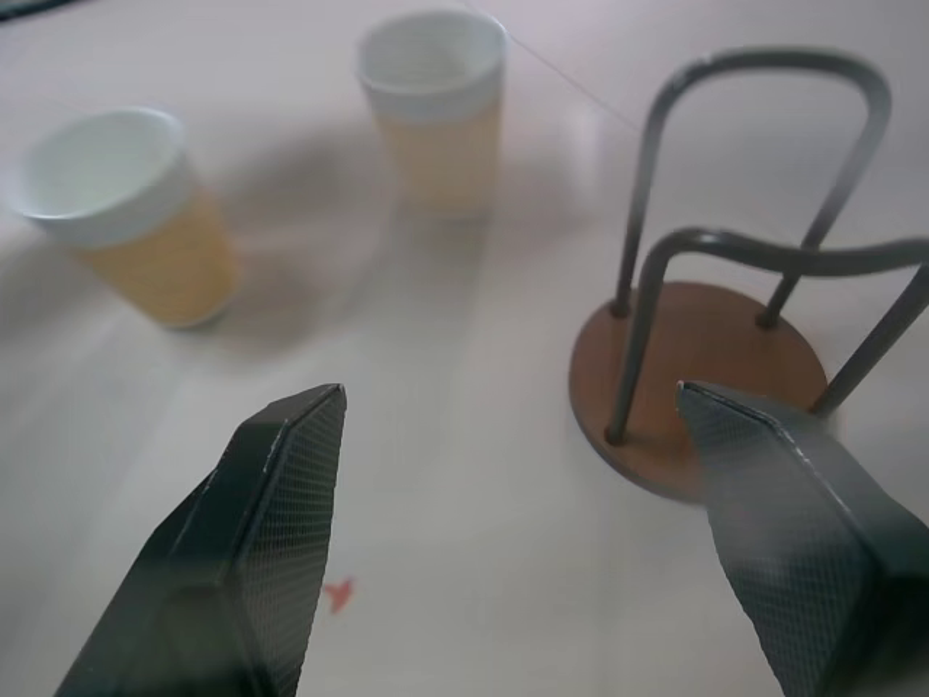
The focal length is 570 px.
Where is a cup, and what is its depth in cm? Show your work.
Pixel: (163, 260)
Opposite edges: (92, 270), (186, 154)
Apparent size = sqrt((186 - 92)^2 + (270 - 154)^2) = 149 px
Real size: about 6.6 cm
Depth = focal length * real size / apparent size = 570 * 6.6 / 149 = 25.2 cm
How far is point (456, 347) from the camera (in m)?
0.271
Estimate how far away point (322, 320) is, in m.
0.290
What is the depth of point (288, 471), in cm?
7.2
